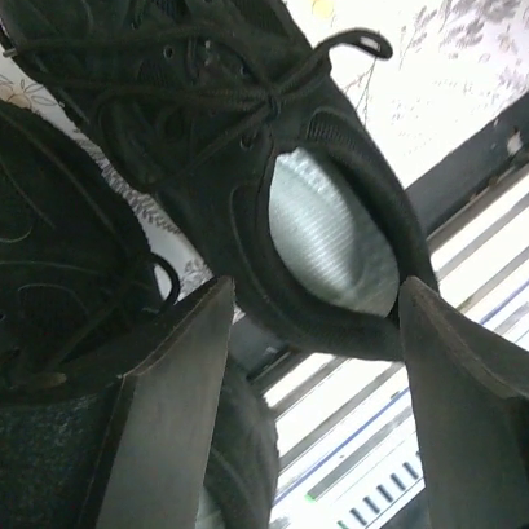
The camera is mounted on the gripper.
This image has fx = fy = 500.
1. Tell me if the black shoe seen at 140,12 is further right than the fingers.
no
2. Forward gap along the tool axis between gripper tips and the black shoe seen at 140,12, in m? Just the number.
0.086
